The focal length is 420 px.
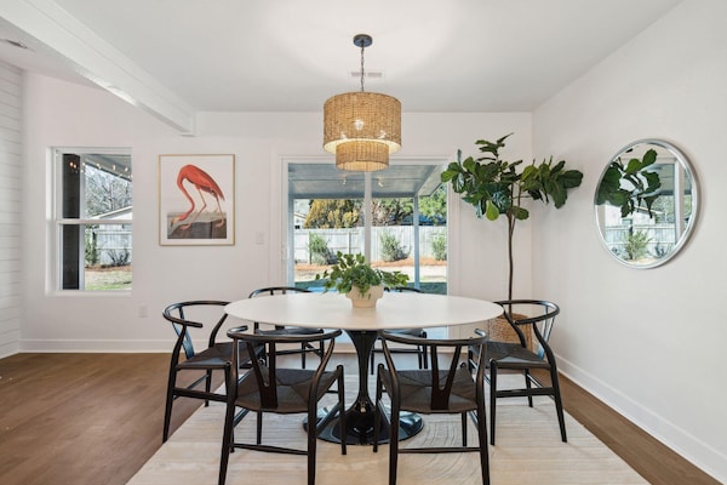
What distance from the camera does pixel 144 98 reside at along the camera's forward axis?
3224 millimetres

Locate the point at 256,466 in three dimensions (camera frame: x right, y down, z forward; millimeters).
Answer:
(-534, 1114, 2097)

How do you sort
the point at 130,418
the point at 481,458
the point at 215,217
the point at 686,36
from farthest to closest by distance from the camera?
the point at 215,217, the point at 130,418, the point at 686,36, the point at 481,458

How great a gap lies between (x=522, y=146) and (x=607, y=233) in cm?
165

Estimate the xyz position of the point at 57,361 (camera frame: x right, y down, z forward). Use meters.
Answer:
(-2.80, 1.09, 3.86)

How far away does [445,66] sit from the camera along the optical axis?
3.06 meters

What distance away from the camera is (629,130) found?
2.67m

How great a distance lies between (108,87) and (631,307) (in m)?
3.79

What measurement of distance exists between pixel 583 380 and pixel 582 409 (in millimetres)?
489

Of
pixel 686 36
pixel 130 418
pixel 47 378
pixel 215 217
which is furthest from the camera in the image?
pixel 215 217

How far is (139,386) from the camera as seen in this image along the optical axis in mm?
3245

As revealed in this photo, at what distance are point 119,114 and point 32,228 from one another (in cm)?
142

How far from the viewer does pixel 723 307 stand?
6.59ft

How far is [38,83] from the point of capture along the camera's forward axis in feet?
13.5

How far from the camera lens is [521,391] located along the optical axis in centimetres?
230

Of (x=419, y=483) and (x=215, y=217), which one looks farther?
(x=215, y=217)

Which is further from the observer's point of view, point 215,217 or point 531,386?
point 215,217

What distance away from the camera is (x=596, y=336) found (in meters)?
3.07

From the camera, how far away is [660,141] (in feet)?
7.71

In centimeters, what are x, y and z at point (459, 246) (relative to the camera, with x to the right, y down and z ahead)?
(98, 4, 424)

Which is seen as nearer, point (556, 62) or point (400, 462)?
point (400, 462)

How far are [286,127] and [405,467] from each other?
128 inches

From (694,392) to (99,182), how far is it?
5.14m
